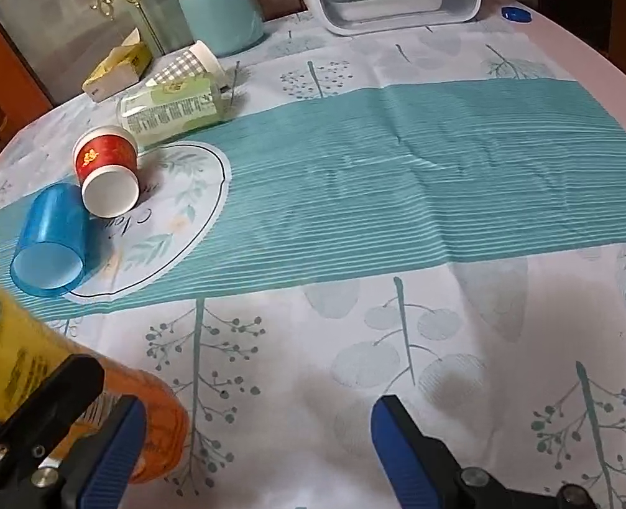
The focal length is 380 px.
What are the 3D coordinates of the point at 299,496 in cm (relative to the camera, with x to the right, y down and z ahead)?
(-0.3, 11.6, 15.7)

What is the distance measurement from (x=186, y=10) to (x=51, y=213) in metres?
0.40

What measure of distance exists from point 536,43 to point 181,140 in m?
0.48

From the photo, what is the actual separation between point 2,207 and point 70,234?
1.077ft

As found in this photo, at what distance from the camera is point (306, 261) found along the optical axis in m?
0.25

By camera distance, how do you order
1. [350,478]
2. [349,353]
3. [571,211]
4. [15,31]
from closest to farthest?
[350,478] → [349,353] → [571,211] → [15,31]

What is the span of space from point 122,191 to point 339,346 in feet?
0.79

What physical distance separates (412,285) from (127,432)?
175mm

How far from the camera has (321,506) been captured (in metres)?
0.15

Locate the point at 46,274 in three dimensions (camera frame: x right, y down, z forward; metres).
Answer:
(-0.227, 0.011, 0.269)

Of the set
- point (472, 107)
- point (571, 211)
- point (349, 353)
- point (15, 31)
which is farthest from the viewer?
point (15, 31)

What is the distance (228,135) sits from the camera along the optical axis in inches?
14.48

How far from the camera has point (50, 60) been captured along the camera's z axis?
2.012ft

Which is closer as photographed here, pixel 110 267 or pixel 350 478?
pixel 350 478

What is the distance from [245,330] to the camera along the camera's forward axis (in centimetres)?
22.3

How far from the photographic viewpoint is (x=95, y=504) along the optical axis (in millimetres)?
61

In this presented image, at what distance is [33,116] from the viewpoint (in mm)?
692

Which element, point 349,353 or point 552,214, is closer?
point 349,353

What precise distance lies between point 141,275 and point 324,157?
0.18 metres

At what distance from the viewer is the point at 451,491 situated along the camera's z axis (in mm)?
70

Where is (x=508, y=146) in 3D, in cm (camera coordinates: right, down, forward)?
(16.3, -9.2, 27.8)

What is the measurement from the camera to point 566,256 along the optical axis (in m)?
0.21
